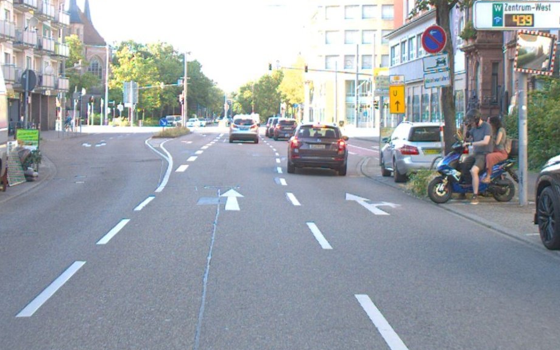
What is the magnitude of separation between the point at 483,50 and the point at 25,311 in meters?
43.7

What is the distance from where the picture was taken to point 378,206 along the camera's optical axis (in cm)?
1718

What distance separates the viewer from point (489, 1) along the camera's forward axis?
1789 cm

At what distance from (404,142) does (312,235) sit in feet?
40.5

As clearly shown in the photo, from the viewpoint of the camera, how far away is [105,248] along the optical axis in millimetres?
11507

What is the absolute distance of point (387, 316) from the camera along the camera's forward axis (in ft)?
25.1

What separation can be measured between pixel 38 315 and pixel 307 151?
20071mm

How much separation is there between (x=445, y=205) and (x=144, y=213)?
577cm

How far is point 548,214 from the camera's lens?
12341 mm

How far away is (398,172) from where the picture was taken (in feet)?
82.9

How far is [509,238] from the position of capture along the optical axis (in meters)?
12.9

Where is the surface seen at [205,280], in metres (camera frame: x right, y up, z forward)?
(-0.70, -0.93, 9.19)

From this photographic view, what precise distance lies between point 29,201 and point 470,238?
9503 mm

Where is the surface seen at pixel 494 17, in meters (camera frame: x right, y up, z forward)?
(3.91, 2.72, 17.89)

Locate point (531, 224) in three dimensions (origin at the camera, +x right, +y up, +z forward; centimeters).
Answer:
(368, -68, 1461)

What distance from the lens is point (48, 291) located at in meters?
8.68

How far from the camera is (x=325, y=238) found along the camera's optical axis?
12390 millimetres
